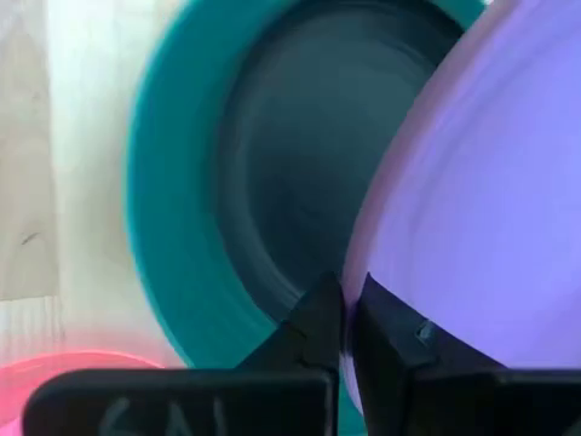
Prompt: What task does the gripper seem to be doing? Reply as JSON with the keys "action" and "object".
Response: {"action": "holding by the rim and moving", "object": "purple plate or bowl"}

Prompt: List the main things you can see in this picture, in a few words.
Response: Purple dish, teal dish, pink dish edge, black gripper, light wooden surface

Prompt: The spot at pixel (288, 156) — depth? No need to be exact.
Response: about 20cm

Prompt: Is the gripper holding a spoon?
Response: No, there is no spoon in the gripper.

